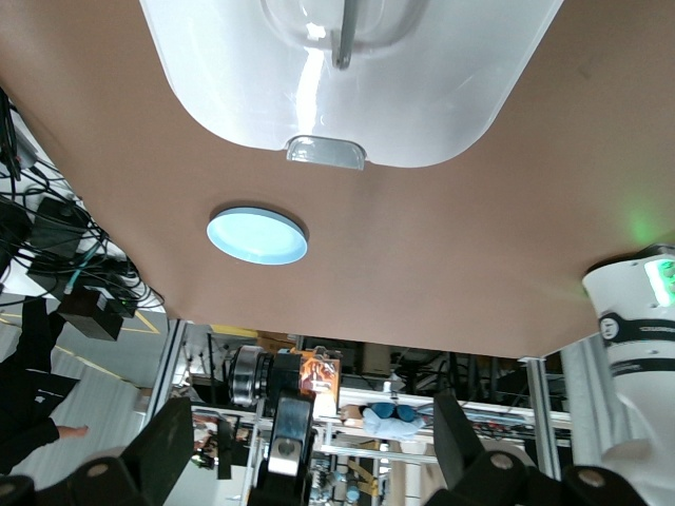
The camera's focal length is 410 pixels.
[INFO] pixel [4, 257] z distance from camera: 78.9 cm.
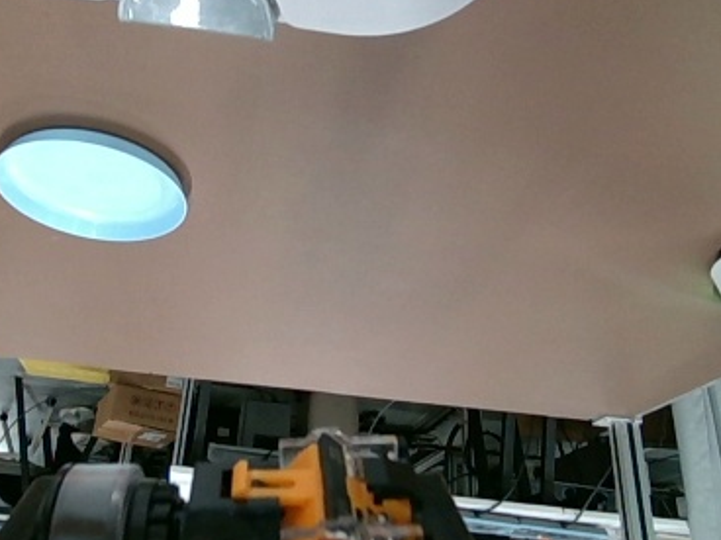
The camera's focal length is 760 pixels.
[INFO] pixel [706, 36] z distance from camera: 52.3 cm.
